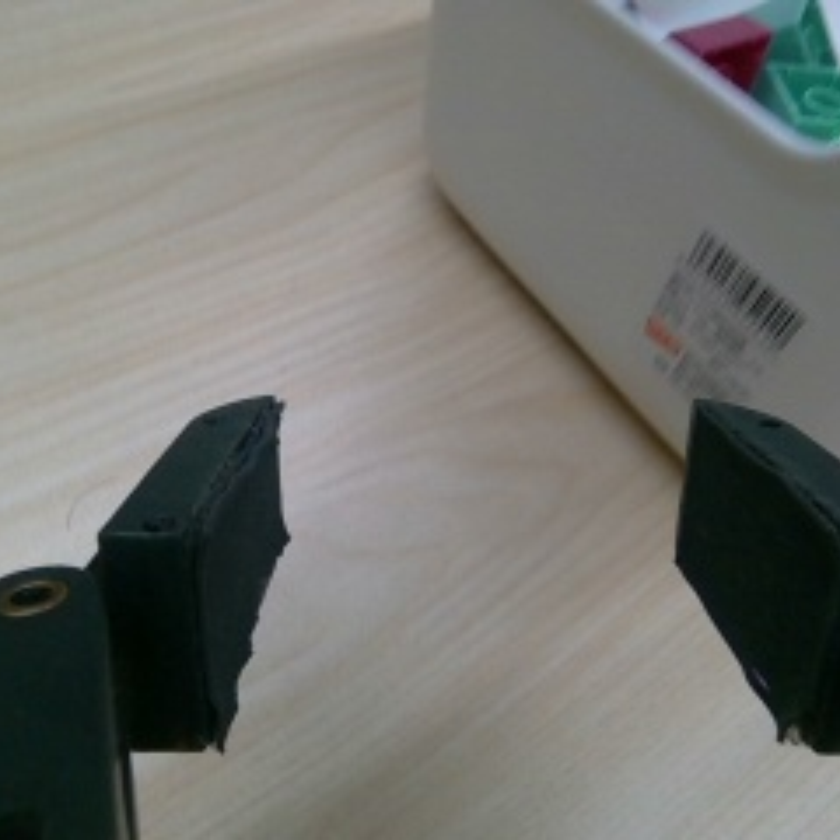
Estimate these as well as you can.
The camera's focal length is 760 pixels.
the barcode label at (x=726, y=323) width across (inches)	1.0
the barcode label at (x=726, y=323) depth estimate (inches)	5.6
